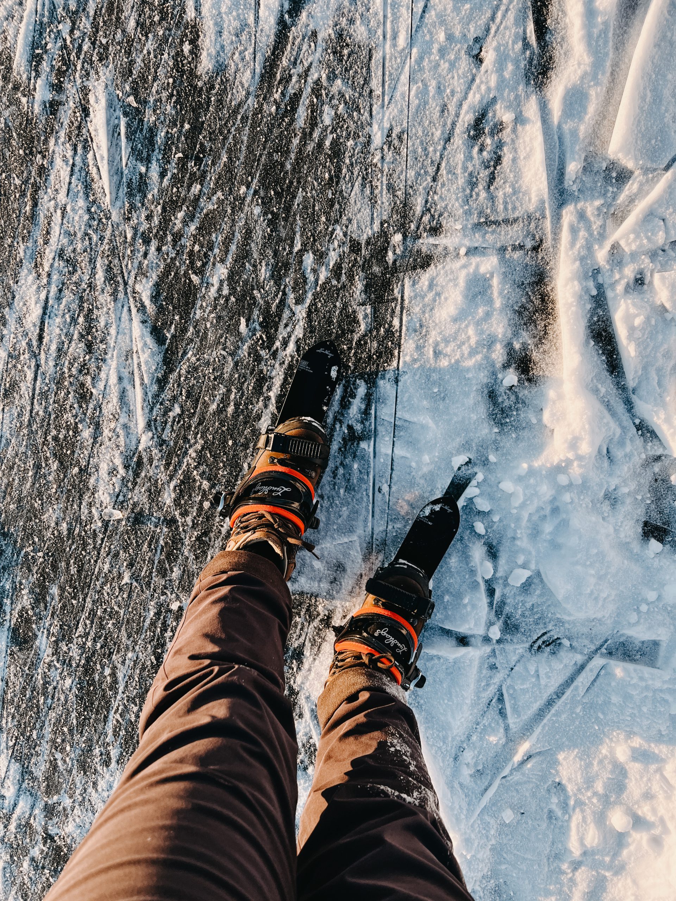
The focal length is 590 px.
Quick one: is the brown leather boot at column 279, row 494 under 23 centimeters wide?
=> Yep
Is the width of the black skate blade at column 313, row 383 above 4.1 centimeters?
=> Yep
